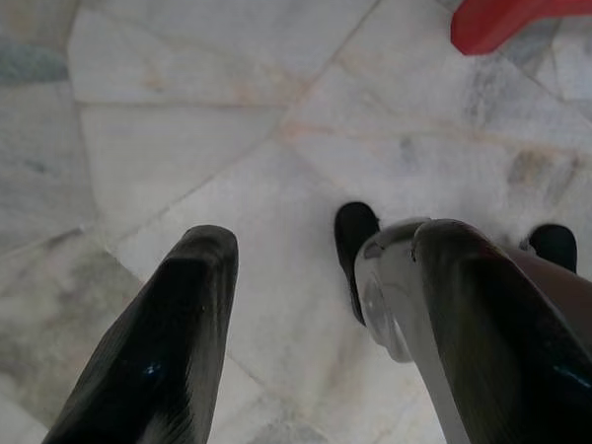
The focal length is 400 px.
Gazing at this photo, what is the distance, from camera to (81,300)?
0.664 meters

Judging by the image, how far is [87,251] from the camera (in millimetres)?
659

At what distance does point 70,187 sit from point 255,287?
1.131 ft

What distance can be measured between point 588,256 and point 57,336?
2.850 feet

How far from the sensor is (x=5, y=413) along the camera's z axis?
685 mm

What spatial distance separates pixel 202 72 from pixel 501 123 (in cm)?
47.6

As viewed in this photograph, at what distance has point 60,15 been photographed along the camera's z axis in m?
0.646

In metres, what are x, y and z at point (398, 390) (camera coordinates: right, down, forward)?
(0.164, 0.270, 0.643)

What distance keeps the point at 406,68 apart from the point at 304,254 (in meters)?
0.331

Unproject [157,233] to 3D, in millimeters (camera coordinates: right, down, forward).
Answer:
(-225, 18, 651)

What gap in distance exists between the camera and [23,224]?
2.183 feet

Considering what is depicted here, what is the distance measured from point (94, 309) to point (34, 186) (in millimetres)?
226

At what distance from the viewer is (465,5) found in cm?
56.3

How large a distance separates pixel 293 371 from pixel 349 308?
138 mm

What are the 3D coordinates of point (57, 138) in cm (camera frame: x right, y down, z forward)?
(-39.1, -13.7, 65.5)

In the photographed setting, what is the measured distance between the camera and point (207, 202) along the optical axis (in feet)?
2.117

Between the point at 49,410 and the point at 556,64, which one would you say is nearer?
the point at 556,64

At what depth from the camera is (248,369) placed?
0.653 m

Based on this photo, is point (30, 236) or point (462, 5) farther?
point (30, 236)

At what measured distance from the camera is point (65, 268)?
0.663 meters
